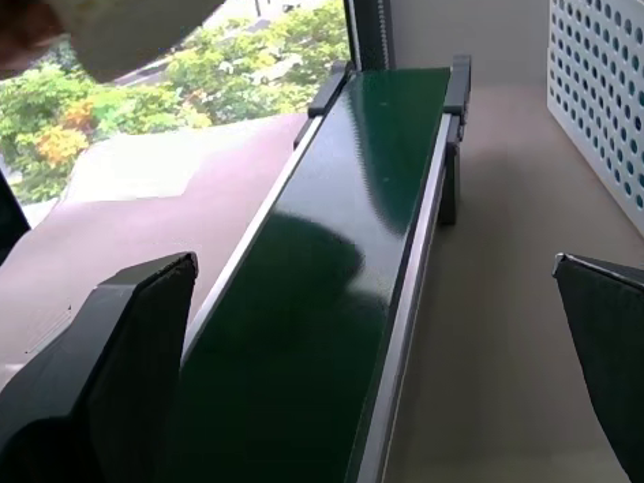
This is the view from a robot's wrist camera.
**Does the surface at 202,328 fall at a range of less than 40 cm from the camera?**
Yes

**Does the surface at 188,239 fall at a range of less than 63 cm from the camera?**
Yes

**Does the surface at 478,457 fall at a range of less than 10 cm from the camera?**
No

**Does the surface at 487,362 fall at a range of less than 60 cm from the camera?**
Yes

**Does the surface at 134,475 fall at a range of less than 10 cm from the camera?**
Yes

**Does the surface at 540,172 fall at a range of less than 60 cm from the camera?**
Yes

